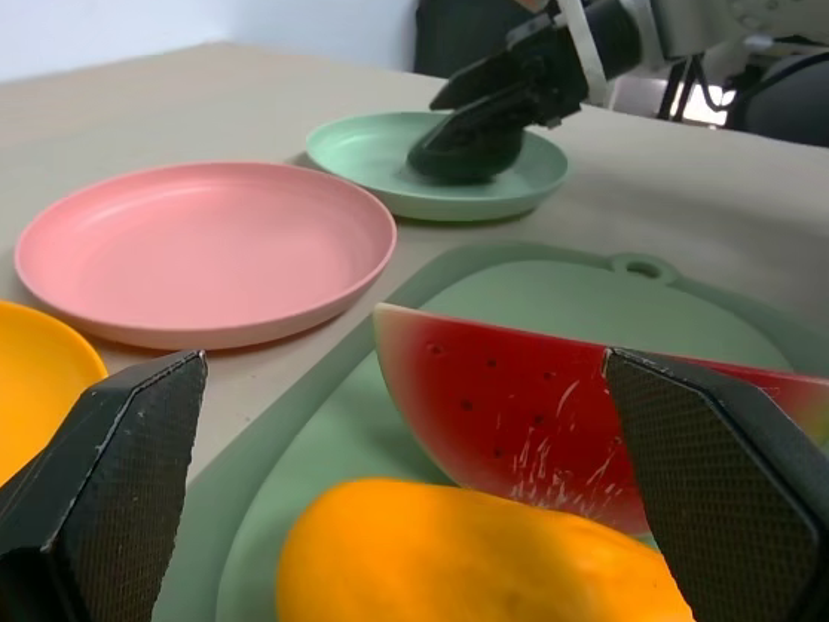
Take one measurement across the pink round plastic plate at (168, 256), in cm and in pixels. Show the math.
True size ≈ 18.6 cm
Edge pixels: (15, 256), (389, 256)
Size in the image = 389 - 15 = 374 px
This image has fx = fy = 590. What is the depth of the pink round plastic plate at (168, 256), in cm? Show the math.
Depth = focal length · true size / size in the image = 590 · 18.6 / 374 = 29.3 cm
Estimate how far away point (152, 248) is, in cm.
32.9
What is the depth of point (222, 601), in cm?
15.5
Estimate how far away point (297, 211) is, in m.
0.371
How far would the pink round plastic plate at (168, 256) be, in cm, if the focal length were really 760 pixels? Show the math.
Depth = focal length · true size / size in the image = 760 · 18.6 / 374 = 37.8 cm
